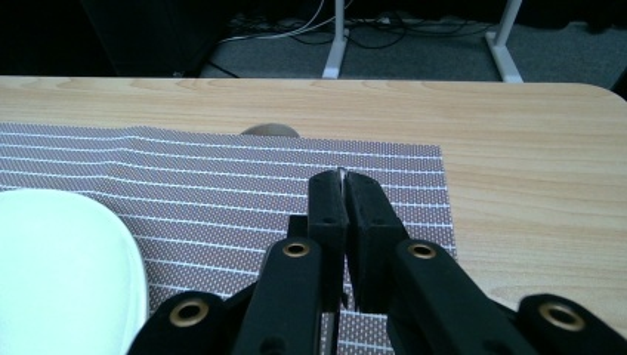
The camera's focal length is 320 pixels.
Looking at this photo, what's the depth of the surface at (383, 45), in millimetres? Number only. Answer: 1567
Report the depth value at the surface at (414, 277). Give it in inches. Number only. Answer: 2.5
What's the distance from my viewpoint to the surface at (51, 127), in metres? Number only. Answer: 0.258
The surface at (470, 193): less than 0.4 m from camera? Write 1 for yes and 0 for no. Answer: 1
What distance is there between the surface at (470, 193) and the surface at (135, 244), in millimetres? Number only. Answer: 183
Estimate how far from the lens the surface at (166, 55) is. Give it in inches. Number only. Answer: 53.0
